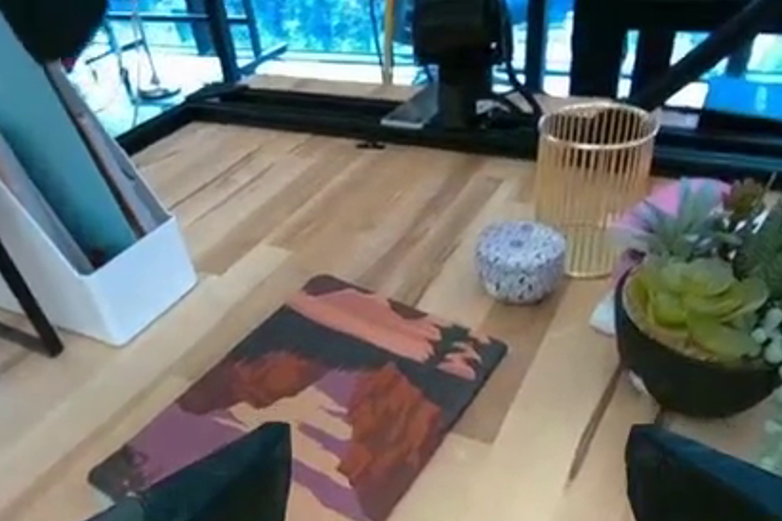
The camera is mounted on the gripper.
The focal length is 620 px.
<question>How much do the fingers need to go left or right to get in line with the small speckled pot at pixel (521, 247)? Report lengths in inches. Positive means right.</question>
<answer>+3.4</answer>
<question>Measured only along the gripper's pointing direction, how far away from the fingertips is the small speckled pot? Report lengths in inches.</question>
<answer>13.7</answer>
